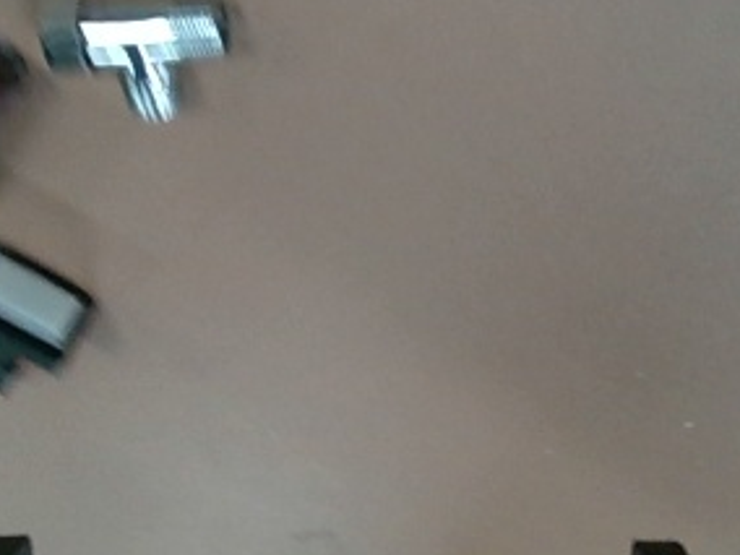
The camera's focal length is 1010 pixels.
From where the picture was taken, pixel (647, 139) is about 34.2 cm away.
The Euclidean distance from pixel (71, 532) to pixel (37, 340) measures 15.5 cm.
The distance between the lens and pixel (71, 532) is 50.3 cm.
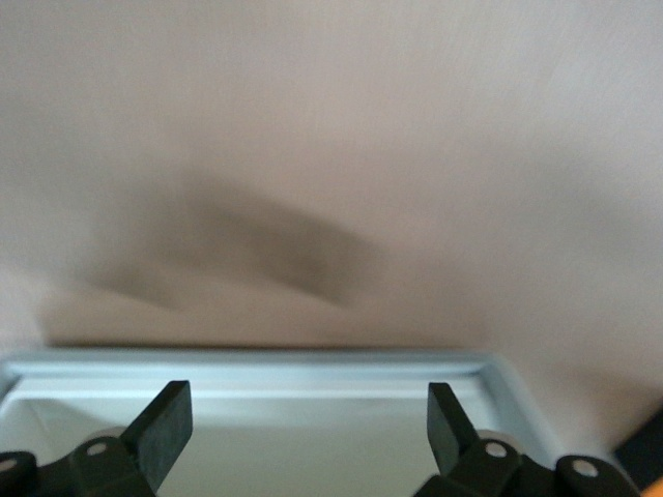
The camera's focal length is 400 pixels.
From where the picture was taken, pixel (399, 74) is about 15.9 cm away.
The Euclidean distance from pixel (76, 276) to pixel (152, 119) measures 9.7 cm.
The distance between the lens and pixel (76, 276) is 20.4 cm.
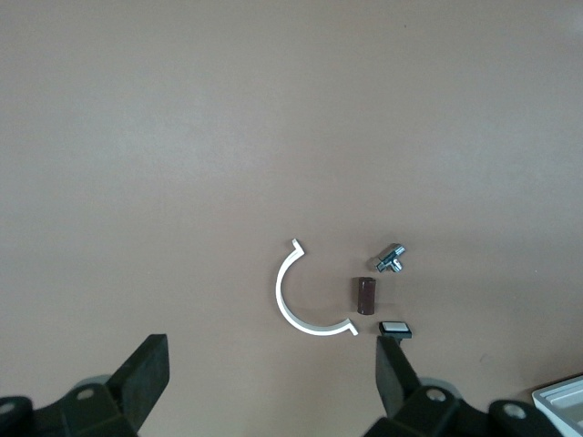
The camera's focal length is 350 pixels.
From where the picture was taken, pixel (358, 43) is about 58.5 cm away.
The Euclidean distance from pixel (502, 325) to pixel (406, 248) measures 23.2 cm.
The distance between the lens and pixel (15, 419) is 9.3 cm.
